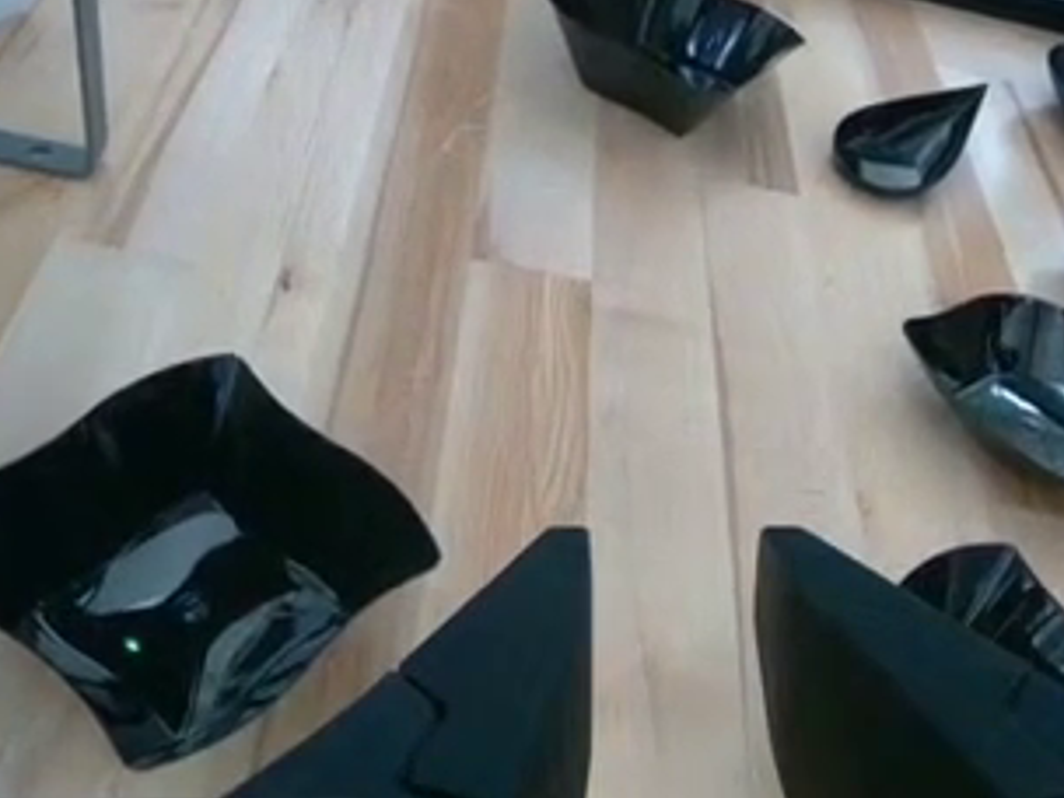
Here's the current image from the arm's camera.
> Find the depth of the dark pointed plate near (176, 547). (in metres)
about 0.284m
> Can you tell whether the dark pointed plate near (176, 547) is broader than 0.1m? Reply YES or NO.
NO
